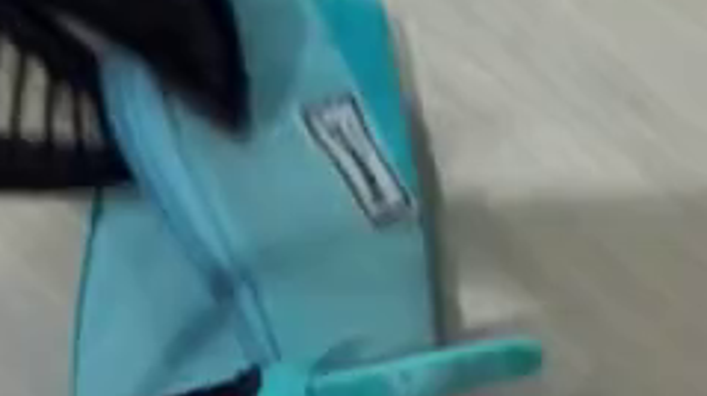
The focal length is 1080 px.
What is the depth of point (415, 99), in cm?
30.0
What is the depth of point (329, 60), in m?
0.259
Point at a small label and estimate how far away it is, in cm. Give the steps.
Position in the image: (332, 116)
Opposite edges: (326, 102), (393, 223)
Size in the image = sqrt((393 - 326)^2 + (223 - 102)^2) = 138 px
Physical size: about 3.2 cm
Depth = focal length * physical size / size in the image = 1080 * 3.2 / 138 = 25.0 cm
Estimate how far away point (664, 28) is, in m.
0.286
